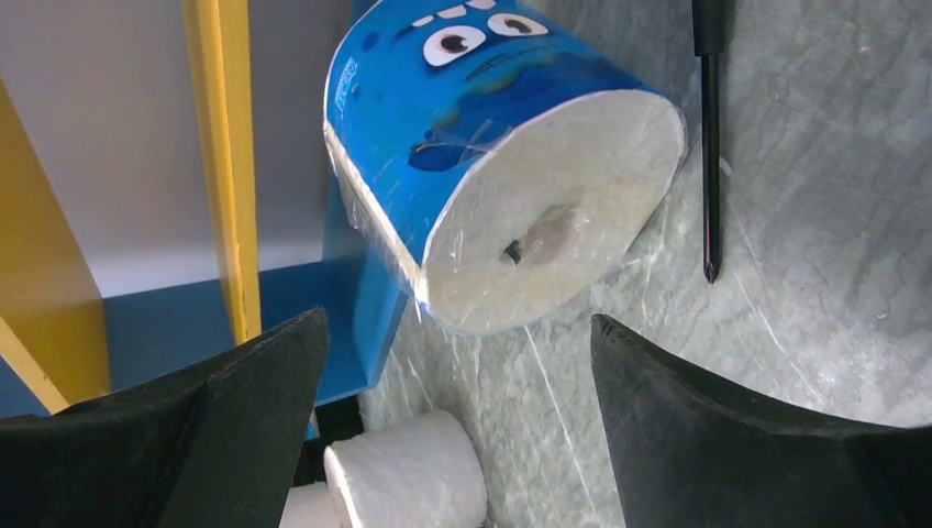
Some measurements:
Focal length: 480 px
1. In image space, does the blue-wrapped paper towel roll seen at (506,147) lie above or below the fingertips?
above
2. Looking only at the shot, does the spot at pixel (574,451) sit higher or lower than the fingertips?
lower
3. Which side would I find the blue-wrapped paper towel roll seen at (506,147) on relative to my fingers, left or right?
right
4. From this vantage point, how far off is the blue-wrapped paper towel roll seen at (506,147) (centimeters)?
approximately 13.2 cm
